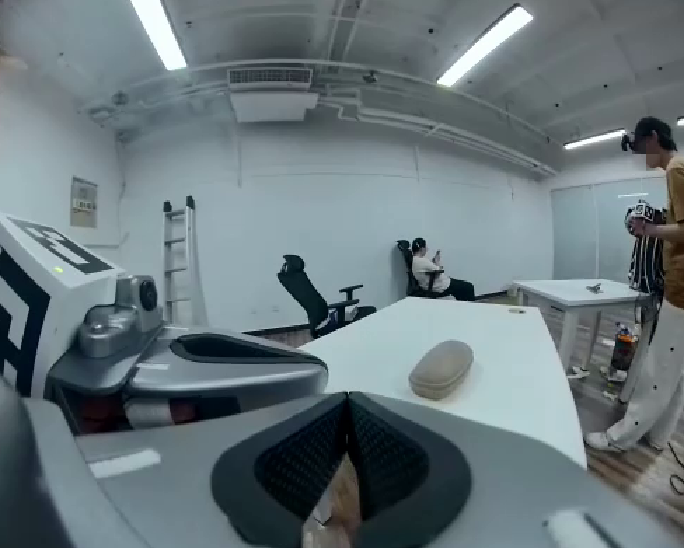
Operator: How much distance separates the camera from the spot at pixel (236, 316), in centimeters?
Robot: about 252.8 centimeters
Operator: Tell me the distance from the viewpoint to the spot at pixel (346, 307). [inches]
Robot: about 61.0 inches
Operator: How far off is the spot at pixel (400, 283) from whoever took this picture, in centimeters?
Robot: about 301.1 centimeters
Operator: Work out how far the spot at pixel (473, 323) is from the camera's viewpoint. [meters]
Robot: about 0.608 meters
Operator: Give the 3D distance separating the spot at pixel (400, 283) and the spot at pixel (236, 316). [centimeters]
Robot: about 228.4 centimeters
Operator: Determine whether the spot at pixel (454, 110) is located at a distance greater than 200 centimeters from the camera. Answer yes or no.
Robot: yes
